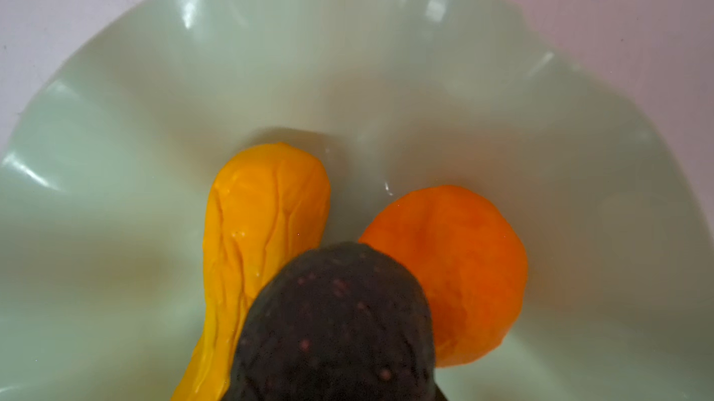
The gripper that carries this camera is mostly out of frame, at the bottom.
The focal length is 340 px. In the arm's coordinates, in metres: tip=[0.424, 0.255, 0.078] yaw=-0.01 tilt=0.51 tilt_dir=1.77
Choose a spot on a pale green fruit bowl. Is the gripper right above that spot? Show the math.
Pale green fruit bowl: at (367, 60)
Spot straight below the gripper: (325, 395)
Gap right in the picture ≈ 0.012 m
Gap up in the picture ≈ 0.094 m
Picture right, in the arm's axes = (cos(yaw), sin(yaw)) = (cos(-0.01), sin(-0.01)) = (1.000, -0.010)
Picture up, in the arm's axes = (-sin(yaw), cos(yaw)) = (0.010, 1.000)
Move = gap right × picture right + gap up × picture up = 0.012 × (1.000, -0.010) + 0.094 × (0.010, 1.000) = (0.013, 0.094) m
Target = tip + move = (0.424, 0.255) + (0.013, 0.094) = (0.437, 0.349) m
Length of the move = √(0.013² + 0.094²) = 0.095 m
Lined up (within 0.02 m)? 0.095 ≥ 0.02, so no
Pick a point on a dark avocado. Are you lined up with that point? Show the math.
Dark avocado: at (333, 387)
Spot straight below the gripper: (325, 395)
Gap right in the picture ≈ 0.005 m
Gap up in the picture ≈ 0.017 m
Picture right, in the arm's axes = (cos(yaw), sin(yaw)) = (cos(-0.01), sin(-0.01)) = (1.000, -0.010)
Picture up, in the arm's axes = (-sin(yaw), cos(yaw)) = (0.010, 1.000)
Move = gap right × picture right + gap up × picture up = 0.005 × (1.000, -0.010) + 0.017 × (0.010, 1.000) = (0.005, 0.017) m
Target = tip + move = (0.424, 0.255) + (0.005, 0.017) = (0.429, 0.272) m
Length of the move = √(0.005² + 0.017²) = 0.018 m
Lined up (within 0.02 m)? 0.018 < 0.02, so yes
